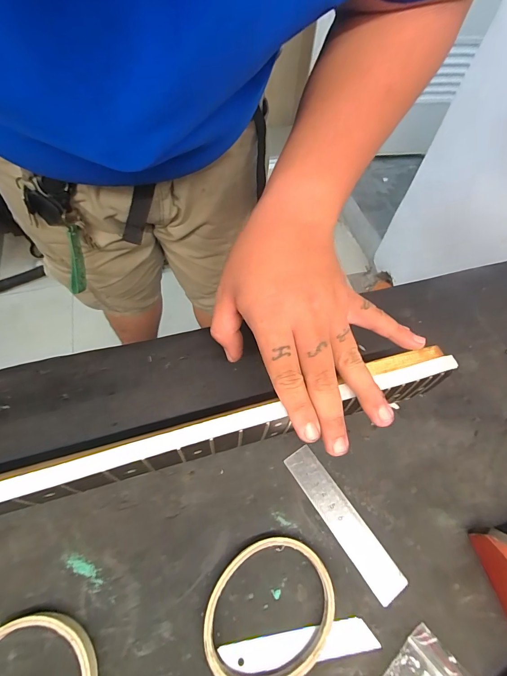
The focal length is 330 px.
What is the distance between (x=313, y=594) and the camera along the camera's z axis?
23.8cm

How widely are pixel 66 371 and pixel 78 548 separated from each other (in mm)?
152

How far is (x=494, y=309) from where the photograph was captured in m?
0.375

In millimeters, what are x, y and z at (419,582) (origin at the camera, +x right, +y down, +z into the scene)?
(122, 179, 243)

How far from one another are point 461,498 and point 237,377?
21.6cm

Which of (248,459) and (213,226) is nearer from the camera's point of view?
(248,459)

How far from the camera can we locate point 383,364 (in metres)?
0.270

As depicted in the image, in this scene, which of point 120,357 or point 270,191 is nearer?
point 270,191

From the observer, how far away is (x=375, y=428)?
30.3 cm

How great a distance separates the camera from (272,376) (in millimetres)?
240

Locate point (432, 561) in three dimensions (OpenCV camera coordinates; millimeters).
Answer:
(136, 170, 253)

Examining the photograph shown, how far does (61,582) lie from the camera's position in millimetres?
236

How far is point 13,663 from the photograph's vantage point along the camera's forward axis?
0.706ft

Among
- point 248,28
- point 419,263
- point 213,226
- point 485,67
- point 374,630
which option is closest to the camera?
point 248,28

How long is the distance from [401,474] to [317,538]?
0.291 ft

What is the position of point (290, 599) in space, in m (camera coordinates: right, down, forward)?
(0.026, 0.187, 0.237)

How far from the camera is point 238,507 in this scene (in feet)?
0.873

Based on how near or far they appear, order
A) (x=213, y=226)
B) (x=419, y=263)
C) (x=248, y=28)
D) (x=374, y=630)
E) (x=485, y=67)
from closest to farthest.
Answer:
(x=248, y=28)
(x=374, y=630)
(x=213, y=226)
(x=485, y=67)
(x=419, y=263)

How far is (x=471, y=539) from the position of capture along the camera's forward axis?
10.01 inches

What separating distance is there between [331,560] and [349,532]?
0.024 m

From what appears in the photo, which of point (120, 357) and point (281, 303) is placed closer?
point (281, 303)

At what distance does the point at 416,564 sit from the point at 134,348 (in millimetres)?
303

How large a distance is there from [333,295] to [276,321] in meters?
0.052
